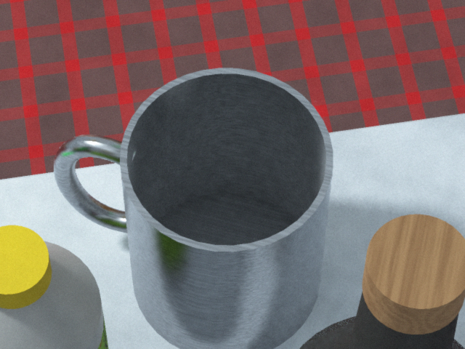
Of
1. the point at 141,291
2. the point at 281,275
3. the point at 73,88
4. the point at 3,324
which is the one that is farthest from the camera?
the point at 73,88

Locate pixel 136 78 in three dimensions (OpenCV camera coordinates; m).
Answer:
(-0.109, -0.109, 1.890)

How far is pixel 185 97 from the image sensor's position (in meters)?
0.739

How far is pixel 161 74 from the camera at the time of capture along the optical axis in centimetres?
189.3

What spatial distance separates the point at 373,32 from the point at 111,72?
1.000 ft

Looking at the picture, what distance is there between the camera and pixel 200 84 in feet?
2.410

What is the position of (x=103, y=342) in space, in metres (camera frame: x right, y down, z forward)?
(-0.054, 0.070, 0.698)

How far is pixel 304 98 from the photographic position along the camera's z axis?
724 millimetres

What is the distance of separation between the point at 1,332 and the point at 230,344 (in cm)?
14.3

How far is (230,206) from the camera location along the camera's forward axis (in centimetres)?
81.8

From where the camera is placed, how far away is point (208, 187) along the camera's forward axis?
815mm

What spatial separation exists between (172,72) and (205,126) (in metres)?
1.134

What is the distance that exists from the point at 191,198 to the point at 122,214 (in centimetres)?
4.7

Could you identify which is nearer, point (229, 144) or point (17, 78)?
point (229, 144)

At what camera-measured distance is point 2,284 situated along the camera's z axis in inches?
25.08

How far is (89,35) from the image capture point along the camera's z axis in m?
1.920

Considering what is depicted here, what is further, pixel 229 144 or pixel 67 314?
pixel 229 144

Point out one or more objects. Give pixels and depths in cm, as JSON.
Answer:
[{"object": "mug", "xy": [217, 191], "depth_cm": 82.0}]
